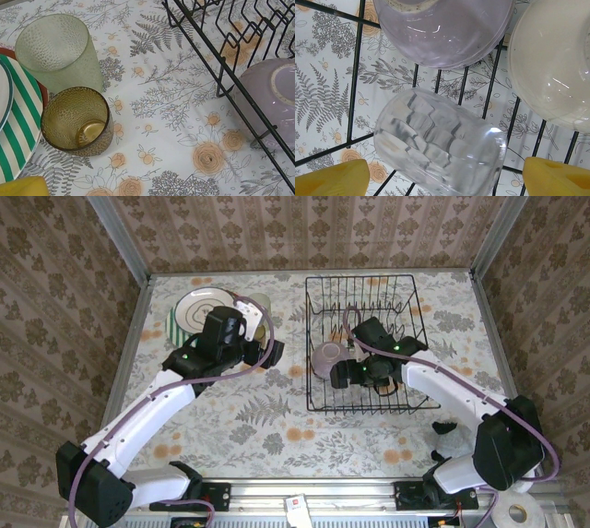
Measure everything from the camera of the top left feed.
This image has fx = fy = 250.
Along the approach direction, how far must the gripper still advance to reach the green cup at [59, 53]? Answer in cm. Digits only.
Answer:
24.7
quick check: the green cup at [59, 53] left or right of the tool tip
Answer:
left
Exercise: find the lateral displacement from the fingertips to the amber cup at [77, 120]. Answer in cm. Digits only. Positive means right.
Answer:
-11.9
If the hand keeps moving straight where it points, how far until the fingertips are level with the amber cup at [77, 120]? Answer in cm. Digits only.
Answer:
20.7
